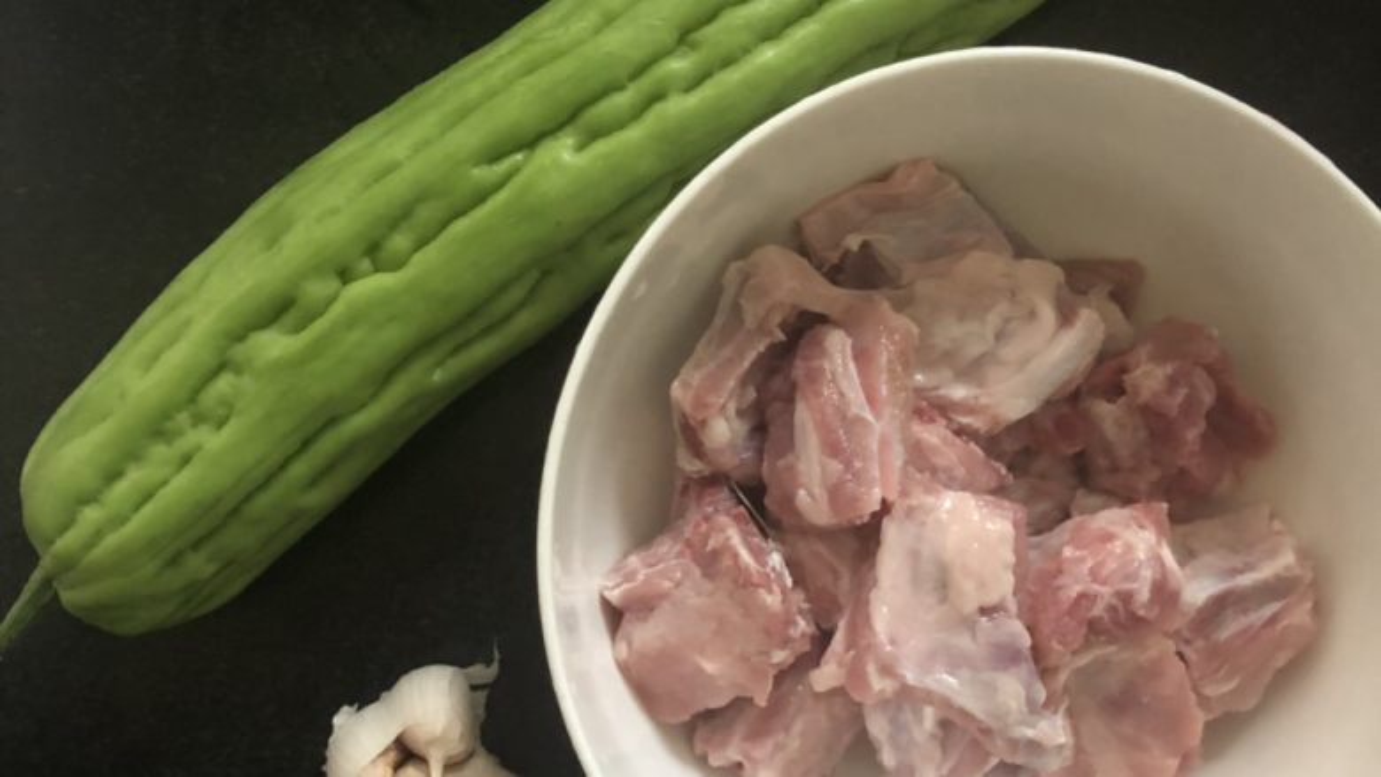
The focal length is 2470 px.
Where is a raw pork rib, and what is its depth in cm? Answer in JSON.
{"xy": [949, 625], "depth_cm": 52.3}
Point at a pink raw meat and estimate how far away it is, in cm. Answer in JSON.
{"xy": [705, 609], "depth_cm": 53.0}
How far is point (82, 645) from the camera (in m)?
0.596
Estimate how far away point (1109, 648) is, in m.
0.531
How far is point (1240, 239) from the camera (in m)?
0.538
